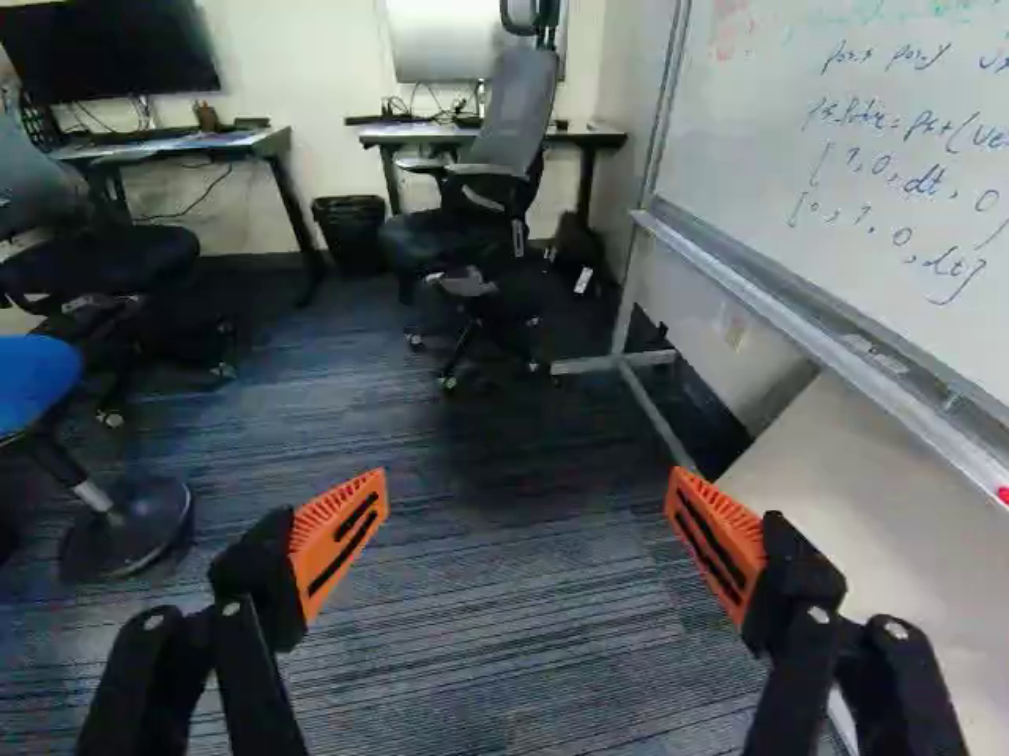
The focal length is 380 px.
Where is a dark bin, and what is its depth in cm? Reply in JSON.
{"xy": [352, 219], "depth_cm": 205.6}
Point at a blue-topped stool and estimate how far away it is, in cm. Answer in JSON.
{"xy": [134, 520], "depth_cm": 96.8}
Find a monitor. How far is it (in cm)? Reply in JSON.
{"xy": [169, 48], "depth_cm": 153.2}
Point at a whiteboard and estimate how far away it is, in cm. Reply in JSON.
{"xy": [839, 134], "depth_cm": 56.1}
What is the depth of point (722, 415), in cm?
131.9
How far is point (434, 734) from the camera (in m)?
0.740
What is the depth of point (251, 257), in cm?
227.5
